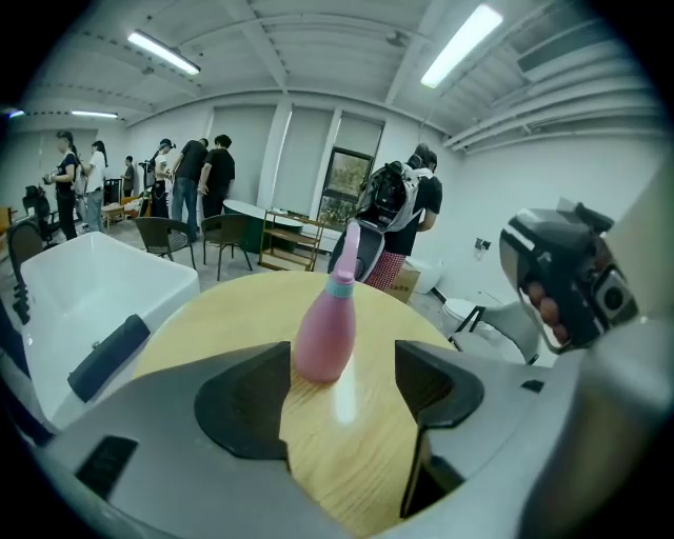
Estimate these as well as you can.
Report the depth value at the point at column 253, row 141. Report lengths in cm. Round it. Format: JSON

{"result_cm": 205}

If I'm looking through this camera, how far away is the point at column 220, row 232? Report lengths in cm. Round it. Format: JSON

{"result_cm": 121}

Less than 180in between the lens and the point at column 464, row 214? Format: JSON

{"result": true}

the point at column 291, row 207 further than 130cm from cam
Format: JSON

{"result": true}

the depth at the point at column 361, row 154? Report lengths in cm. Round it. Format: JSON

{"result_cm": 221}

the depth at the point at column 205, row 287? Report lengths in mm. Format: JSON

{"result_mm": 1174}

